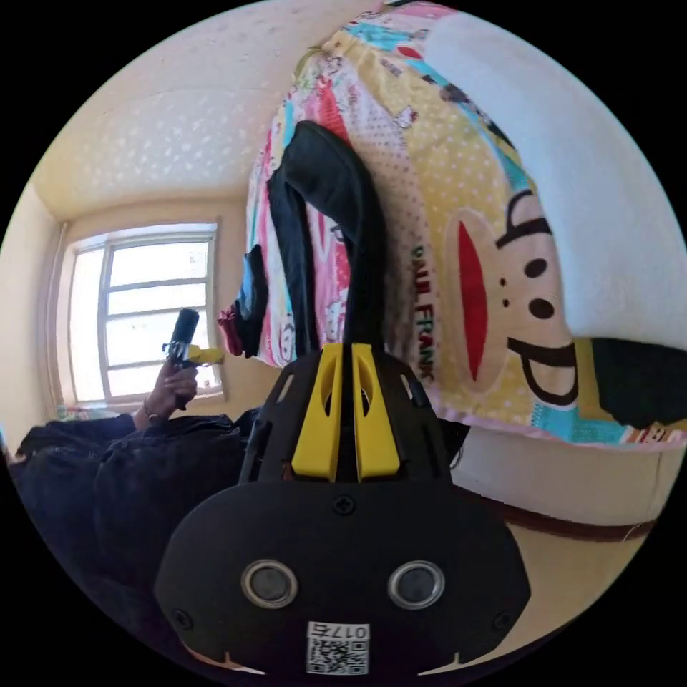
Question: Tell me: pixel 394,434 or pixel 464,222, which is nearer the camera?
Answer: Pixel 394,434.

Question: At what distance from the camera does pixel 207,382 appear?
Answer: 65.1 in.

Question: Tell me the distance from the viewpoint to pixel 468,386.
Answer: 7.2 in.

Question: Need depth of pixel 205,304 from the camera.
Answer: 65.5 in.

